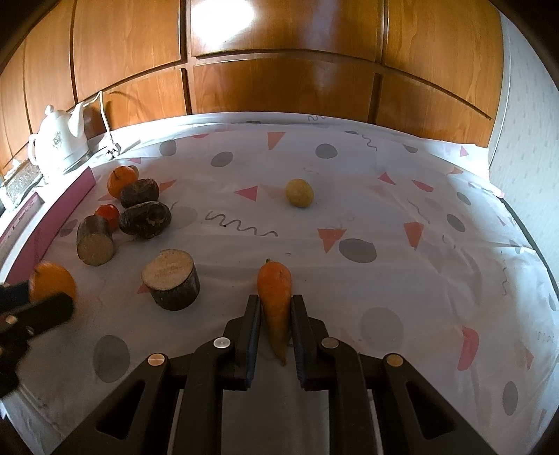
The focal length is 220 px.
Cutting the photo along a vertical line between the small red fruit @ (109,212) and the small yellow fruit @ (299,193), which half, right or left, would the small red fruit @ (109,212) end up in?
Left

From this camera angle, which side of the small red fruit @ (109,212) should you avoid searching to find the carrot: left or right?
Left

Should the operator aim the camera further right or left to frame the patterned cloth @ (406,253) in the middle?
Right

